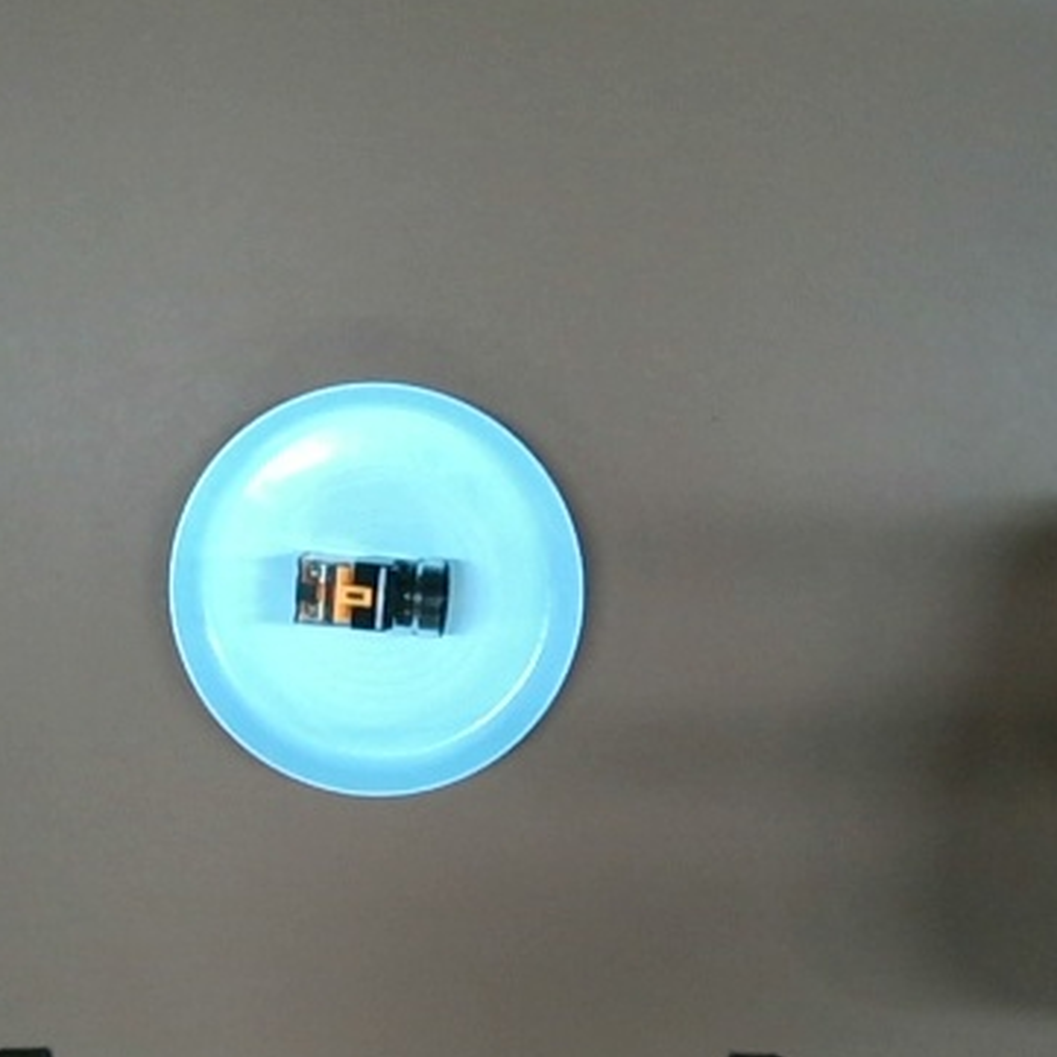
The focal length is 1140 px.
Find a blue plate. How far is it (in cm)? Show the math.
Pixel: (352, 469)
Edge pixels: (171, 589), (581, 589)
Size in pixels = 581 - 171 = 410 px
Physical size: about 18.5 cm
Distance = focal length * physical size / size in pixels = 1140 * 18.5 / 410 = 51.4 cm
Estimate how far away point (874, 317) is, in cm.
50.4
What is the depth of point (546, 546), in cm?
51.1
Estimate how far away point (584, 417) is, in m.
0.51
